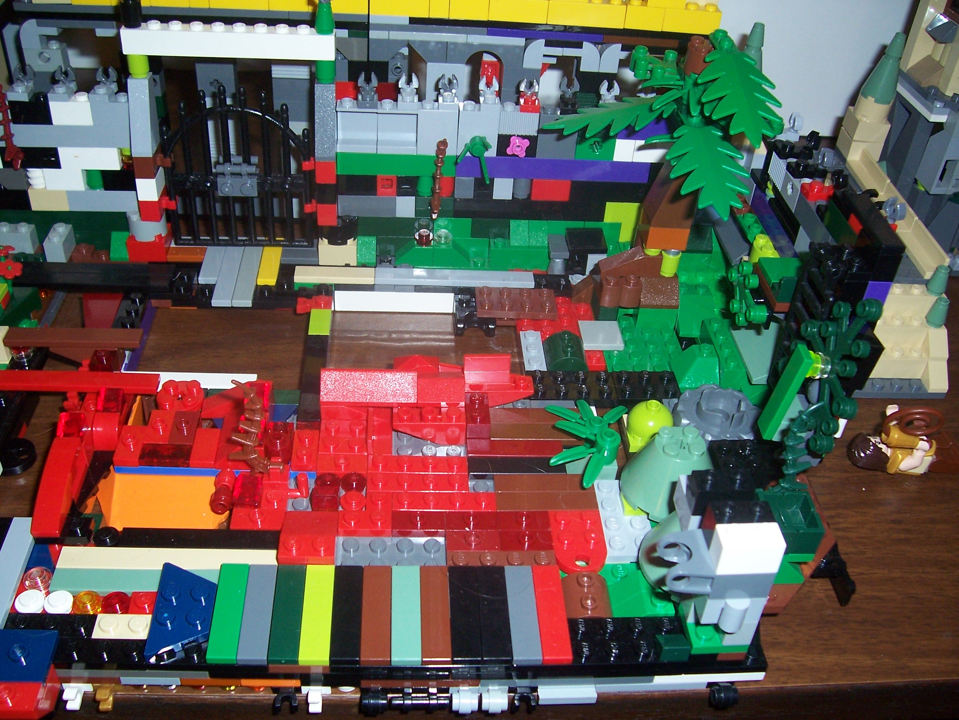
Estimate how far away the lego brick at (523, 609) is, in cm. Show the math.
Edge pixels: (519, 566), (528, 665)
True size ≈ 2.7 cm
Apparent size = √((528 − 519)² + (665 − 566)²) = 99 px
Focal length ≈ 940 px
Distance = focal length × true size / apparent size = 940 × 2.7 / 99 = 25.6 cm
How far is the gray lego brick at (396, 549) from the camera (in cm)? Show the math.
Edge pixels: (335, 551), (445, 551)
True size ≈ 3.3 cm
Apparent size = 445 − 335 = 110 px
Distance = focal length × true size / apparent size = 940 × 3.3 / 110 = 28.2 cm
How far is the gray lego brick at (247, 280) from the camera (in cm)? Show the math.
Edge pixels: (254, 246), (240, 307)
True size ≈ 2.6 cm
Apparent size = √((254 − 240)² + (307 − 246)²) = 63 px
Distance = focal length × true size / apparent size = 940 × 2.6 / 63 = 38.8 cm
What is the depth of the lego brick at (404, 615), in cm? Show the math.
Edge pixels: (404, 566), (406, 665)
True size ≈ 2.7 cm
Apparent size = √((406 − 404)² + (665 − 566)²) = 99 px
Distance = focal length × true size / apparent size = 940 × 2.7 / 99 = 25.6 cm
